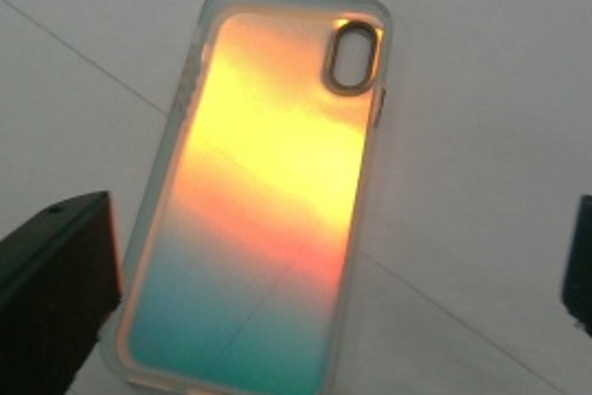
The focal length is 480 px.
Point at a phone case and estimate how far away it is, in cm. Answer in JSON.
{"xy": [226, 328], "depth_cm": 15.6}
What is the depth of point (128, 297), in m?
0.162
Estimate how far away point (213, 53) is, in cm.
18.9
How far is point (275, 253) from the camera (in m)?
0.162
